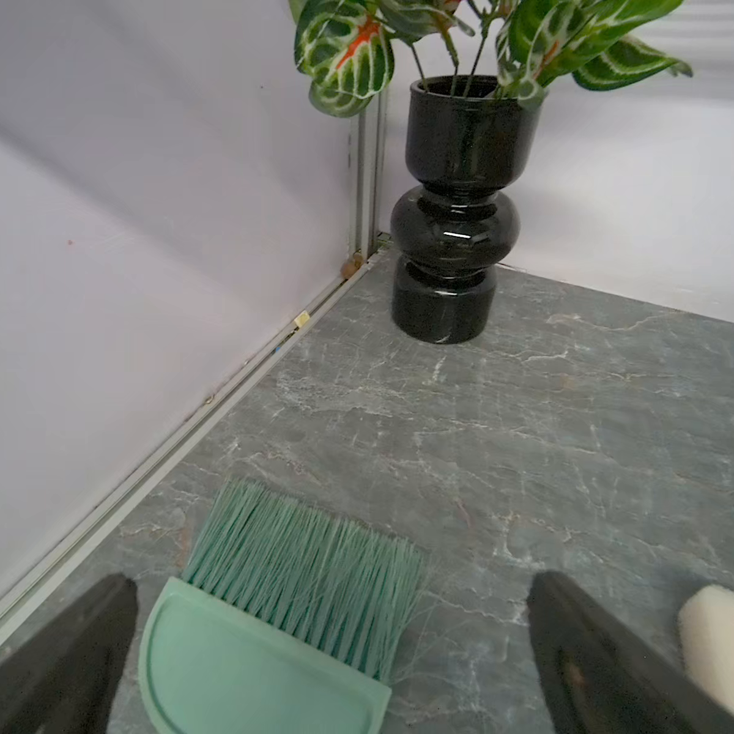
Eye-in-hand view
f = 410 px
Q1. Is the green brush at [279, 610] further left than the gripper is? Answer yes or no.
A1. Yes.

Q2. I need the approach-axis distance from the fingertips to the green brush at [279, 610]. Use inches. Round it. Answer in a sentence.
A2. I'd say 3 inches.

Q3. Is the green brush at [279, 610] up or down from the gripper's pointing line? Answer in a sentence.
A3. Shift down.

